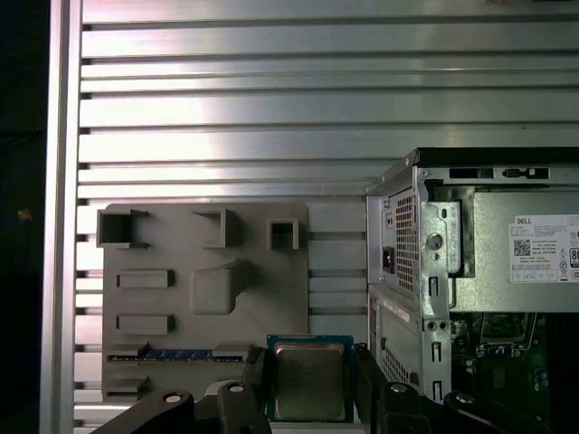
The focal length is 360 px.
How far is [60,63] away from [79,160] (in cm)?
11.3

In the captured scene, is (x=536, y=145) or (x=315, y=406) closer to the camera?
(x=315, y=406)

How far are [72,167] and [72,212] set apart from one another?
0.051 m

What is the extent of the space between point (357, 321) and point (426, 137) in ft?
0.694

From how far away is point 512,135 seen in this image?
1.264ft

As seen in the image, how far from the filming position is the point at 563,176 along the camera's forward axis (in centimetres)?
21.6

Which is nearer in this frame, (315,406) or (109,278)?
(315,406)

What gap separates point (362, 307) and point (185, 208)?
0.709 ft

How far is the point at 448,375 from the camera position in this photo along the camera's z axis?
0.206 metres

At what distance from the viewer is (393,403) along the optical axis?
0.325 feet

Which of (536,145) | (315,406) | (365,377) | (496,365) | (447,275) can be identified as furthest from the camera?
(536,145)

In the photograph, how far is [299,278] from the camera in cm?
37.8

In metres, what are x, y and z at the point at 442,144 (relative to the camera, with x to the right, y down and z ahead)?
(0.166, -0.084, 0.387)

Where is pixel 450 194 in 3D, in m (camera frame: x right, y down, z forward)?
(0.097, -0.016, 0.216)

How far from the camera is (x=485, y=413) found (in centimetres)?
9.7

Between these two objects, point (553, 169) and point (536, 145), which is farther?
point (536, 145)

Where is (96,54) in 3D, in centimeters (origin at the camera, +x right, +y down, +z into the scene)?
(-22.0, -18.9, 40.1)

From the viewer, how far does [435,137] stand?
1.270 ft

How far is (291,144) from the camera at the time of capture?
0.391m

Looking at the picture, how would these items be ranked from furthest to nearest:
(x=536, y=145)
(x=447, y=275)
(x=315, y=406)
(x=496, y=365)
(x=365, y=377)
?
(x=536, y=145)
(x=496, y=365)
(x=447, y=275)
(x=315, y=406)
(x=365, y=377)

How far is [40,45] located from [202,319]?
4.655ft

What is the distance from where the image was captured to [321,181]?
1.272 ft

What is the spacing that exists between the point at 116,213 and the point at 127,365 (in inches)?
6.34
